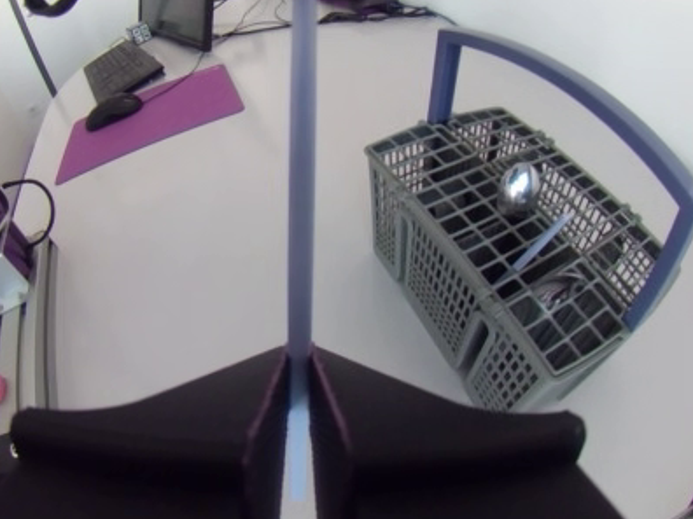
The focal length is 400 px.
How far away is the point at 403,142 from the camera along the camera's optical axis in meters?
0.306

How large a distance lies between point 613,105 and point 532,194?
86 millimetres

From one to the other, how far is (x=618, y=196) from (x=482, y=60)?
15.88 inches

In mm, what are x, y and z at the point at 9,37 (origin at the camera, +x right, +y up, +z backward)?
(-2135, 1456, -1564)

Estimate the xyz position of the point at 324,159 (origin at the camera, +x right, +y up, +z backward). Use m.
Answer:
(-0.026, 0.125, -0.489)

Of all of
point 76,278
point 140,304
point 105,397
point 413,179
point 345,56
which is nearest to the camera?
point 413,179

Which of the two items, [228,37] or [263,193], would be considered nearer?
[263,193]

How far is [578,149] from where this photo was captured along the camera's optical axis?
0.479 m

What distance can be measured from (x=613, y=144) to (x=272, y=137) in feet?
1.687

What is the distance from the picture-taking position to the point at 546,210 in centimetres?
24.1

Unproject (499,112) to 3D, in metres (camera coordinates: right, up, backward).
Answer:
(0.142, 0.132, -0.327)

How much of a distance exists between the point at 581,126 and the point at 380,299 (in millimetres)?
445

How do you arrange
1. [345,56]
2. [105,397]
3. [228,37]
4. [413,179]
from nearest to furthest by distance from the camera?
[413,179]
[105,397]
[345,56]
[228,37]

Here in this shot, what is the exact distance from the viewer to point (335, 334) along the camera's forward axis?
1.097 feet

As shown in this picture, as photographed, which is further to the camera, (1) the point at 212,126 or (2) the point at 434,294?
(1) the point at 212,126

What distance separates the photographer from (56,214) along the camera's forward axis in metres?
0.481

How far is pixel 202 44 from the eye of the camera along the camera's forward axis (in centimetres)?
77.5

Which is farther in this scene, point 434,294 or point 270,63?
point 270,63

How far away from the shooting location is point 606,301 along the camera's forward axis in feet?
0.658

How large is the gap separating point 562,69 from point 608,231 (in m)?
0.121

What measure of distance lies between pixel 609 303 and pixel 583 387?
0.409ft

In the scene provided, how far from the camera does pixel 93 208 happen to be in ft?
1.560

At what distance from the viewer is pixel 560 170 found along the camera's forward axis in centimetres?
27.1
